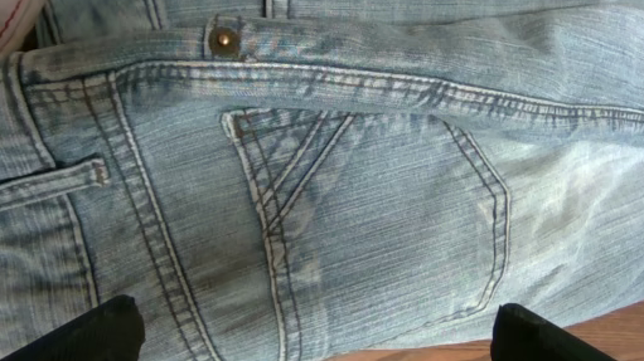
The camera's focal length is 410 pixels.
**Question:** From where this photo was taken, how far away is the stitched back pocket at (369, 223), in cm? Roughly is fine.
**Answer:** Around 19 centimetres.

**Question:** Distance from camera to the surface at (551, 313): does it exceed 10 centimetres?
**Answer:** Yes

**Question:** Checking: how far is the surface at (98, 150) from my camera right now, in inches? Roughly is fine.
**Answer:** About 6 inches from the camera.

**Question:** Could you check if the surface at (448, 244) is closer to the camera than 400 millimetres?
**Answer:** Yes

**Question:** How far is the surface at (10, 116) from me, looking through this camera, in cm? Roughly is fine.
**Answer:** It's 13 centimetres away.

